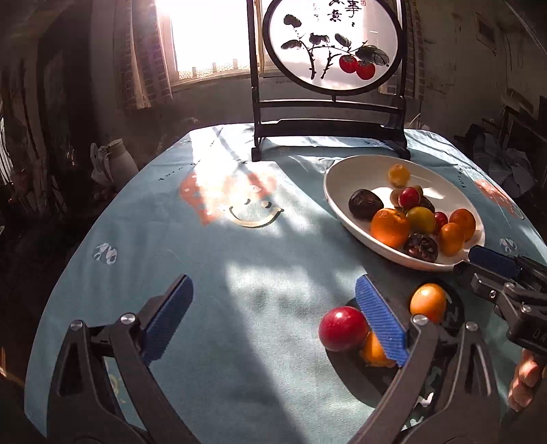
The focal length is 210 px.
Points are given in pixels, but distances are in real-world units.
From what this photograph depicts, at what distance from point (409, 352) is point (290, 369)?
112 mm

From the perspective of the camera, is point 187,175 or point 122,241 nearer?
point 122,241

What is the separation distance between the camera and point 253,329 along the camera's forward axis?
0.159 meters

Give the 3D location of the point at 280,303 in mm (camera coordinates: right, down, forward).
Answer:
(6, 78, 178)

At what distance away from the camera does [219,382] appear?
12.2cm

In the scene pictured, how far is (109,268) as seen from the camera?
0.197 metres

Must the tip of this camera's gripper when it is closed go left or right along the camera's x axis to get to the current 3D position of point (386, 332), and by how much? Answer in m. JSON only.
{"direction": "right", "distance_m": 0.050}

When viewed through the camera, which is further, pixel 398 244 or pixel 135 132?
pixel 135 132

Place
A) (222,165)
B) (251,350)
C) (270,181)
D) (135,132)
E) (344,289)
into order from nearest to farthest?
(251,350), (344,289), (270,181), (222,165), (135,132)

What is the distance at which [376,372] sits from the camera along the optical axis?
0.119m

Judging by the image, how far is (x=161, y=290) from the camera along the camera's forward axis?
18.4cm

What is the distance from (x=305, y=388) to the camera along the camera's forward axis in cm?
11.7

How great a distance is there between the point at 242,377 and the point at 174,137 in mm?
1130

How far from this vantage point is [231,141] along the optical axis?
0.498 metres

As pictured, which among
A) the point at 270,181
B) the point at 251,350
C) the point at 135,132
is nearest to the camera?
the point at 251,350

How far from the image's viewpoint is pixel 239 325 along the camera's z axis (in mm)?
162

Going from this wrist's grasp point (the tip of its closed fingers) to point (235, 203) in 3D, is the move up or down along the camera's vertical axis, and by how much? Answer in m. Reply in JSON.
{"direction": "up", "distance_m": 0.053}

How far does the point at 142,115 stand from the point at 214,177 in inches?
41.10

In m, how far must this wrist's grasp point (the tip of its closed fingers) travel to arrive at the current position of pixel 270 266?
0.082

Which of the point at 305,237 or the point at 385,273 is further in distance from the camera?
the point at 305,237

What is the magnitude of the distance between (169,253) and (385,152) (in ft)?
1.574

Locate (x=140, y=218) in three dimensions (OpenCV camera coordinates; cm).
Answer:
(-19.6, 0.3, 26.4)

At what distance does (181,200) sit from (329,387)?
0.296m

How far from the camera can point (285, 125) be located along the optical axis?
0.439 m

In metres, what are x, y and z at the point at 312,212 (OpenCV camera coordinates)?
(0.051, -0.005, 0.272)

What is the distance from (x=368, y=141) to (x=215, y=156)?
0.393m

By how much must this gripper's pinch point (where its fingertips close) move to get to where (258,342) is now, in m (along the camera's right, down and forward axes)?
(-0.012, 0.068, 0.019)
